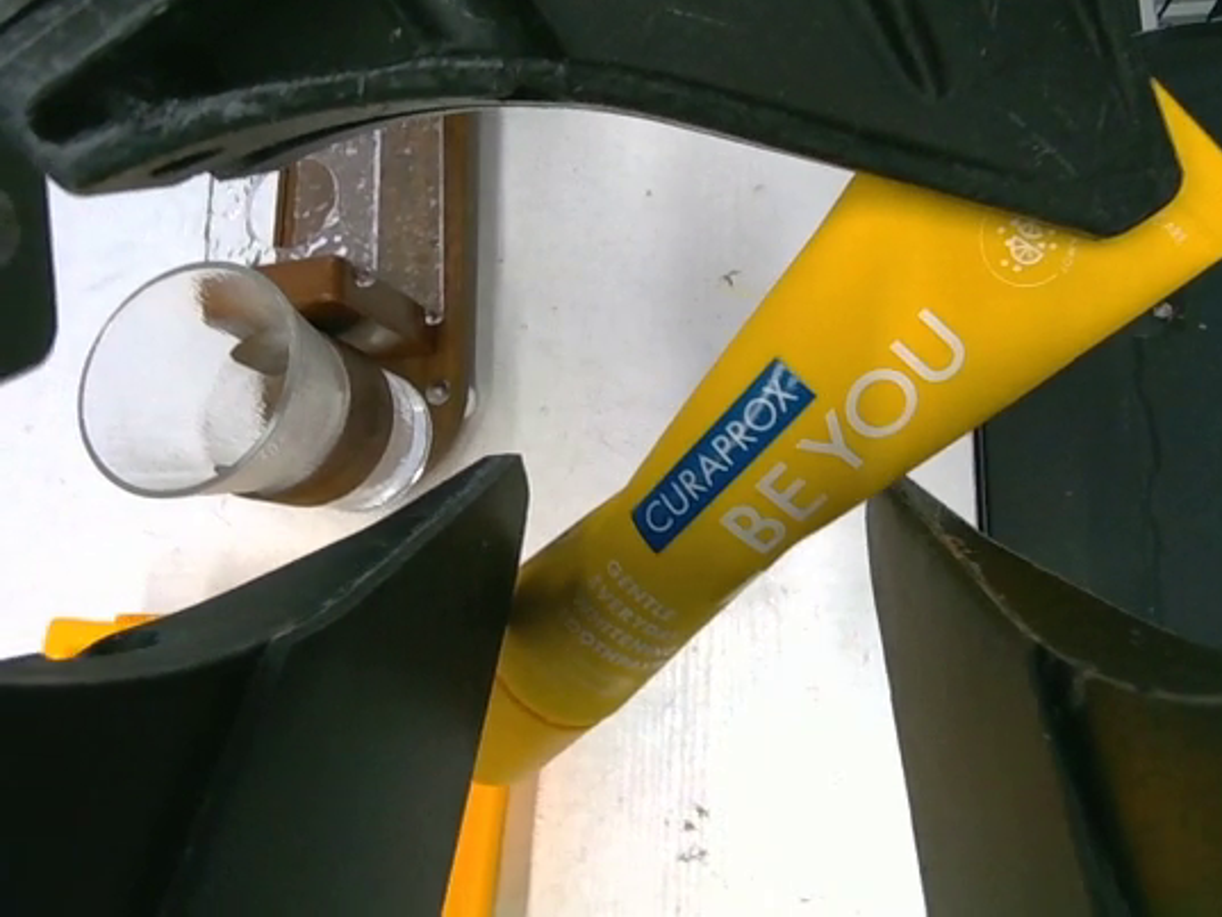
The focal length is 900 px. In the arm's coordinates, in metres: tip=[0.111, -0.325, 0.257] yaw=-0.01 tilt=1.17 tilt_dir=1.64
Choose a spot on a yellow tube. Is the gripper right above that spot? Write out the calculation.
Yellow tube: at (927, 303)
Spot straight below the gripper: (693, 483)
Gap right in the picture ≈ 0.038 m
Gap up in the picture ≈ 0.016 m
Picture right, in the arm's axes = (cos(yaw), sin(yaw)) = (cos(-0.01), sin(-0.01)) = (1.000, -0.010)
Picture up, in the arm's axes = (-sin(yaw), cos(yaw)) = (0.010, 1.000)
Move = gap right × picture right + gap up × picture up = 0.038 × (1.000, -0.010) + 0.016 × (0.010, 1.000) = (0.038, 0.016) m
New position = tip + move = (0.111, -0.325) + (0.038, 0.016) = (0.149, -0.309) m
Distance to move = √(0.038² + 0.016²) = 0.041 m
Lined up (within 0.02 m)? 0.041 ≥ 0.02, so no
